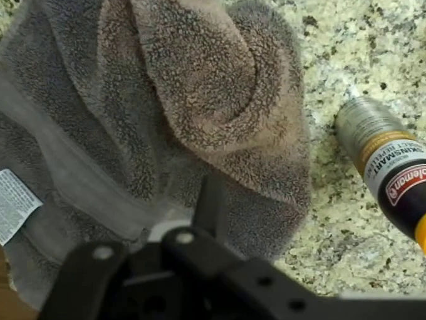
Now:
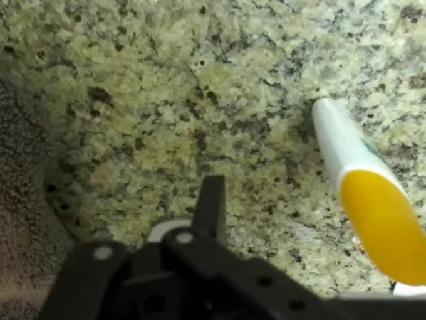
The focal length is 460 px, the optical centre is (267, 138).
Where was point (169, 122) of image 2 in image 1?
[353, 32]
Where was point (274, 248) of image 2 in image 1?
[419, 111]
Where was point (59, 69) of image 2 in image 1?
[285, 8]
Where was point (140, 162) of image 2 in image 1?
[333, 63]
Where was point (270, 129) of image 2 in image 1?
[416, 27]
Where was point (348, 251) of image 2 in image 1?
out of view
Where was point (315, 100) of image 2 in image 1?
out of view
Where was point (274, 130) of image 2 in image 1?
[418, 27]
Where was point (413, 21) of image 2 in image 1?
out of view
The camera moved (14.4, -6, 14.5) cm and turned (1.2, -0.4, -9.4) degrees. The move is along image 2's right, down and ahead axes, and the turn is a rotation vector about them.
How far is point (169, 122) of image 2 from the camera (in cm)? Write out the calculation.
In image 1: (353, 32)
Lens distortion: small
Without the rotation = (353, 32) rotated by (-1.2, 0.4, 9.4) degrees = (371, 58)
Shift in x = 371 - 169 = 202 px
Pixels from centre = 371 - 267 = 104 px
Depth = (focal length × move right - pixels from centre × move ahead) / shift = (460 × 14.4 - 104 × 14.5) / 202 = (6624 - 1508) / 202 = 5116 / 202 = 25.3 cm
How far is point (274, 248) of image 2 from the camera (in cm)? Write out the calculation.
In image 1: (419, 111)
Lens distortion: small
Without the rotation = (419, 111) rotated by (-1.2, 0.4, 9.4) degrees = (424, 146)
Shift in x = 424 - 274 = 150 px
Pixels from centre = 424 - 267 = 157 px
Depth = (focal length × move right - pixels from centre × move ahead) / shift = (460 × 14.4 - 157 × 14.5) / 150 = (6624 - 2276.5) / 150 = 4347.5 / 150 = 29.0 cm
